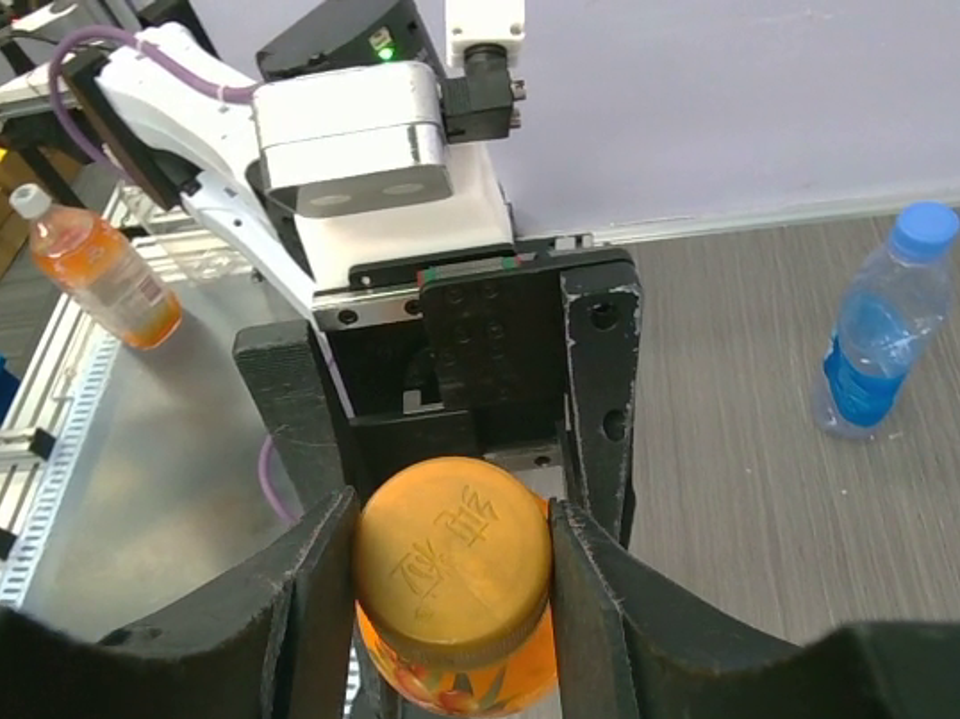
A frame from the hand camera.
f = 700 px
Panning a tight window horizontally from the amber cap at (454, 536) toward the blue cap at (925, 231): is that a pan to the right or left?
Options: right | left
right
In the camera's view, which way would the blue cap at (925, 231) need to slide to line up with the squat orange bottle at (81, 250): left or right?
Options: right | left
left
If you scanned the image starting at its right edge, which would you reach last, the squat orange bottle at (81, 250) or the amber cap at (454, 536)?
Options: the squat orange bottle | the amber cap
the squat orange bottle
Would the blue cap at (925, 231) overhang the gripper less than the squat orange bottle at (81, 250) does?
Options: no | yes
yes
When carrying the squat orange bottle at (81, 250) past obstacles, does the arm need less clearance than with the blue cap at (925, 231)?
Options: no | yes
no
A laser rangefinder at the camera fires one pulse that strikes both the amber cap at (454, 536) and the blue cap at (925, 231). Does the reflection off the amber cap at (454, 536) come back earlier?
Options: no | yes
yes
